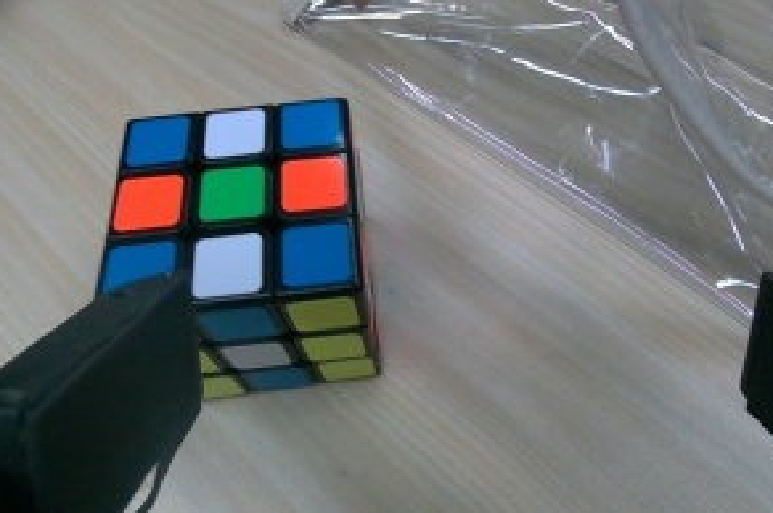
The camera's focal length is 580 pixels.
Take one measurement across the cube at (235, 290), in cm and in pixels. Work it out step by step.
Real span: about 7.4 cm
Opposite edges: (217, 112), (246, 391)
Span in pixels = sqrt((246 - 217)^2 + (391 - 112)^2) = 281 px
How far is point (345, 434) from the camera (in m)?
0.158
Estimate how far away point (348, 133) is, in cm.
14.1
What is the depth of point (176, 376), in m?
0.078
